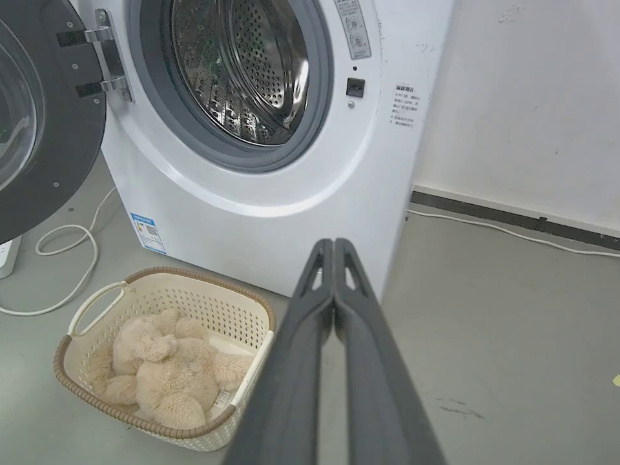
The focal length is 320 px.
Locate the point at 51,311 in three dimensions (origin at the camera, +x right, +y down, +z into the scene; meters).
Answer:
(-0.559, 0.172, 0.698)

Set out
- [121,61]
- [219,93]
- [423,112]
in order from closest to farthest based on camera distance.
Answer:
[423,112] → [121,61] → [219,93]

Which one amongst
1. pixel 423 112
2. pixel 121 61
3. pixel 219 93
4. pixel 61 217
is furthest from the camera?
pixel 61 217

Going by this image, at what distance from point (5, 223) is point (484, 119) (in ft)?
3.331

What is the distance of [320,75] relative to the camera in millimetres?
404

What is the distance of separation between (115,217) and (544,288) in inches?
46.74

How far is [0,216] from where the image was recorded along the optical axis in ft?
1.605

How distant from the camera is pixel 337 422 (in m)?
0.516

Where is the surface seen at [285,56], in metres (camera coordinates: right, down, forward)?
(-0.057, -0.417, 0.747)

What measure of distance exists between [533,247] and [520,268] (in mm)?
116

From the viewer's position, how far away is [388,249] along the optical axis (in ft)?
1.649

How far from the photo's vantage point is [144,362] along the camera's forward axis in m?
0.508

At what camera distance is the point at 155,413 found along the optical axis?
0.466 m

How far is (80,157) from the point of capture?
20.90 inches

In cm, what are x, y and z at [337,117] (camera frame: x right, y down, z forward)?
(3.8, -15.7, 42.8)

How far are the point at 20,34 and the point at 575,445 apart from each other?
103.5 centimetres

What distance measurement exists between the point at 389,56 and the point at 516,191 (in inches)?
28.63

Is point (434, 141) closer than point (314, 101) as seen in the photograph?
No

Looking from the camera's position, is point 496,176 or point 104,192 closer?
point 496,176

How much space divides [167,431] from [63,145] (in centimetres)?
45.2

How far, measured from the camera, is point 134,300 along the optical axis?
23.06 inches

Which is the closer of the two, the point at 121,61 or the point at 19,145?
the point at 19,145

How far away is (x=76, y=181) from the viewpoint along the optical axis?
545 mm
